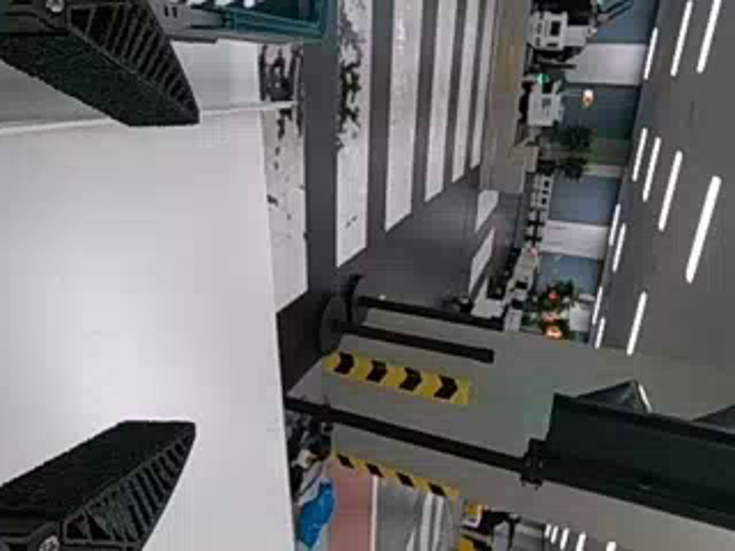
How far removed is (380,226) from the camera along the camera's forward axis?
3237 mm

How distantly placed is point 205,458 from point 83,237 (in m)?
0.312

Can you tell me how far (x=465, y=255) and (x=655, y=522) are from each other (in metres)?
4.292

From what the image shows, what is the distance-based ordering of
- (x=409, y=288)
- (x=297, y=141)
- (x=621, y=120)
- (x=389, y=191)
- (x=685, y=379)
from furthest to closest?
(x=621, y=120) → (x=409, y=288) → (x=389, y=191) → (x=685, y=379) → (x=297, y=141)

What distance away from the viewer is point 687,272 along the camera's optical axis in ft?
19.458

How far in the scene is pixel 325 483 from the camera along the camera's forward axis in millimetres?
2975

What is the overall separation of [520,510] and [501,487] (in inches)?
6.06

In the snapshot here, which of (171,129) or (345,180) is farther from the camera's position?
(345,180)

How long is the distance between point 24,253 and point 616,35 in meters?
15.462

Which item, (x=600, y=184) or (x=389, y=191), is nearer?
(x=389, y=191)

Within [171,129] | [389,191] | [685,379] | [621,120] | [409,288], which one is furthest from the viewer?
[621,120]

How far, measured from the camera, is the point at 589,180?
554.58 inches

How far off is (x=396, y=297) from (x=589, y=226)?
40.956 feet

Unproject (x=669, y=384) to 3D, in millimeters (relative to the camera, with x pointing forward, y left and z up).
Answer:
(2548, -1590, -576)

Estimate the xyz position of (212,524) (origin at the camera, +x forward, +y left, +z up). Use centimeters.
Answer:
(62.0, 19.1, -30.8)

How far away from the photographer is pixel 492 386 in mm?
2517

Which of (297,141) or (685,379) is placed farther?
(685,379)

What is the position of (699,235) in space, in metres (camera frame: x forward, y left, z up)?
(5.616, -3.866, 0.469)

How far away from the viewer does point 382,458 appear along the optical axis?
2817 millimetres

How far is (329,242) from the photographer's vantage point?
8.430ft

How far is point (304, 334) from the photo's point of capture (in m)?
2.484

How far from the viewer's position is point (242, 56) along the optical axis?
1.738ft

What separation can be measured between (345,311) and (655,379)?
1.711m
